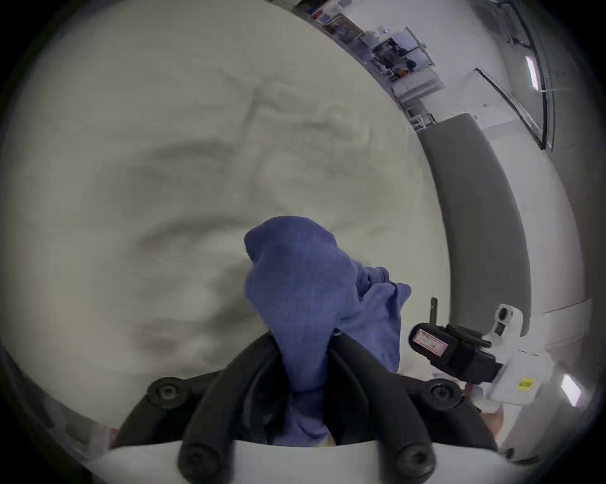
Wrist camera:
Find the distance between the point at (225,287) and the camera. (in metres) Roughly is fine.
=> 0.15
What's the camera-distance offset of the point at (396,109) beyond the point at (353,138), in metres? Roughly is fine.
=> 0.45
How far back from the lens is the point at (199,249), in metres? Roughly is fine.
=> 0.14
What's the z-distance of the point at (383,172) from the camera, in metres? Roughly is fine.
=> 0.39
